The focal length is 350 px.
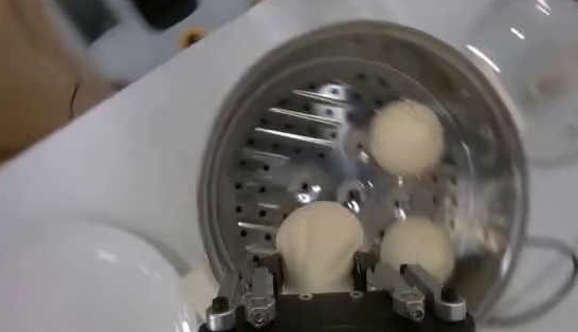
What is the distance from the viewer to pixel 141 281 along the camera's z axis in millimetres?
462

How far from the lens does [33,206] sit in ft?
1.50

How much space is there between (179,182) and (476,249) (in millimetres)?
376

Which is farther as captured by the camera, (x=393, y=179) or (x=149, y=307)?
(x=149, y=307)

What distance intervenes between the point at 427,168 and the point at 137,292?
0.40 metres

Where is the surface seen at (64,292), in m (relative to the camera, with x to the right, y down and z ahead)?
(-0.292, 0.164, 0.451)

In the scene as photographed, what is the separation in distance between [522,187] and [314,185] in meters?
0.19

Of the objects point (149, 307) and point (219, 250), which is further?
point (149, 307)

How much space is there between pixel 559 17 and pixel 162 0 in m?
0.89

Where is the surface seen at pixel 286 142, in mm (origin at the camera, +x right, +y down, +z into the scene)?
(-2, -24, 357)

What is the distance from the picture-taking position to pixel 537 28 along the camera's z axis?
0.54 metres

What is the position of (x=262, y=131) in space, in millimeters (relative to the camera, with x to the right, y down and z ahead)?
(-27, -34, 352)

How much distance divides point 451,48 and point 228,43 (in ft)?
1.02

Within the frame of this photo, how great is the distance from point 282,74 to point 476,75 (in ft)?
0.57

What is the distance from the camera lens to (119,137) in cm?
47.7

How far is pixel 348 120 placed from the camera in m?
0.36

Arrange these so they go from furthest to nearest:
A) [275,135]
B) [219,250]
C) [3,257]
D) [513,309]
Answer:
[513,309], [3,257], [275,135], [219,250]

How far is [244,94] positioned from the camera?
0.30m

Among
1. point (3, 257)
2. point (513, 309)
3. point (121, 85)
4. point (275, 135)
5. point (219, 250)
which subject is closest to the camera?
point (219, 250)

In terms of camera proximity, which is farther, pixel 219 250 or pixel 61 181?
pixel 61 181

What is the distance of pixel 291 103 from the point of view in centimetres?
35.3

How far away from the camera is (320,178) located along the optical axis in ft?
1.18

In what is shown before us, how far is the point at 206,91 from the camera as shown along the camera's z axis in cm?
49.7
